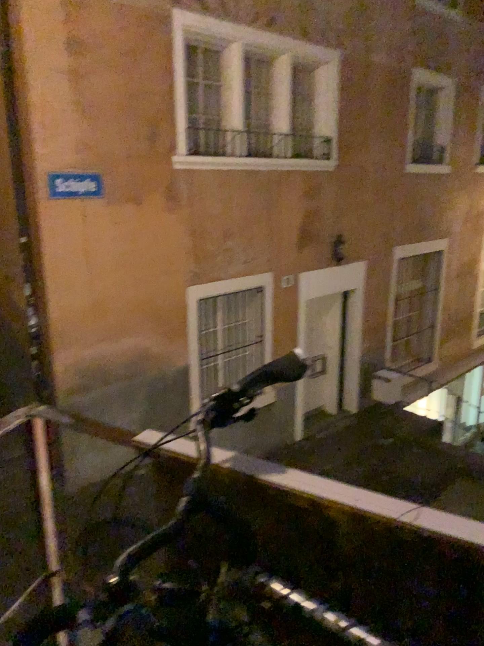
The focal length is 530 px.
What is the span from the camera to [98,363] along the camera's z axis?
4988 mm

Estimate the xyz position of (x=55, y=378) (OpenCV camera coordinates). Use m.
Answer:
(-1.70, 0.57, 4.87)

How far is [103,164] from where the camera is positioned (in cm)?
476

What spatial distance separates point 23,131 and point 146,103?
1188 millimetres

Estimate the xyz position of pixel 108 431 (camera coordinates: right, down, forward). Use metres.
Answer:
(-0.27, 0.23, 1.08)

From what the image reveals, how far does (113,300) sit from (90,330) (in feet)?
1.14

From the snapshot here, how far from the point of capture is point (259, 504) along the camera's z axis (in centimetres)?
98

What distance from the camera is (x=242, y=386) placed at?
889 millimetres

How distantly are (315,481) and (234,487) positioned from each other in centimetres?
16

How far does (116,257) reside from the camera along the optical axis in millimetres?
4973

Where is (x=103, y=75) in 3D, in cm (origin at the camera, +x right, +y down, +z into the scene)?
(-119, -208, 462)

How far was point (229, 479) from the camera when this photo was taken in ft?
3.11

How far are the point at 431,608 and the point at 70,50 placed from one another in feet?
15.6

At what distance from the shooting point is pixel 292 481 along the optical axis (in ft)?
2.94

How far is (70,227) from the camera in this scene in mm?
4672

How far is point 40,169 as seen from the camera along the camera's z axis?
4426 millimetres

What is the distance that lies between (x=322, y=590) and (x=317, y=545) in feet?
0.32
